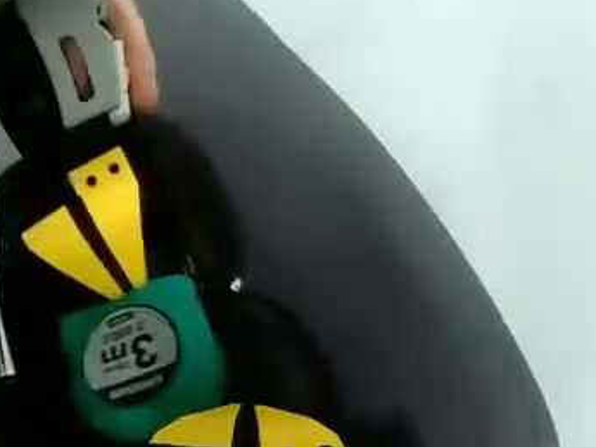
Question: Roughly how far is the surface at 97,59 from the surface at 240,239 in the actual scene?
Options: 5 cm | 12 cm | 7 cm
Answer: 12 cm

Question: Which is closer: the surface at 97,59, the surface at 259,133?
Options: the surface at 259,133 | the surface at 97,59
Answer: the surface at 97,59

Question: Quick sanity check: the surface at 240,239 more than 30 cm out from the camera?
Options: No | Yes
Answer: No

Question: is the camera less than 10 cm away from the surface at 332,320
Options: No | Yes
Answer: No

